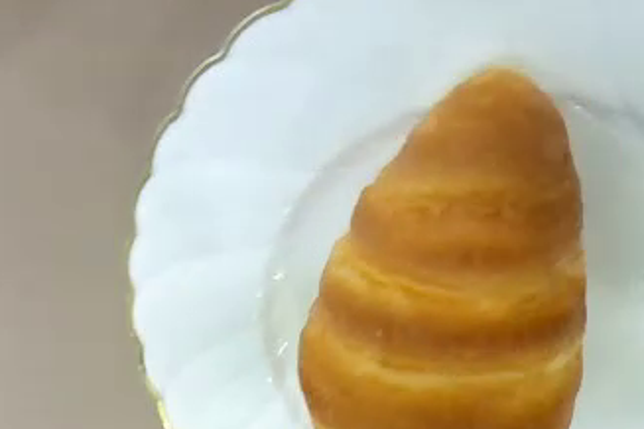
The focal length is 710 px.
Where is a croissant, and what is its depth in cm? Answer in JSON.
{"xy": [440, 359], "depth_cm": 14.8}
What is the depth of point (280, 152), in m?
0.168
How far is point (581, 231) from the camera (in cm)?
16.4
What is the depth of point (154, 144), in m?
0.173
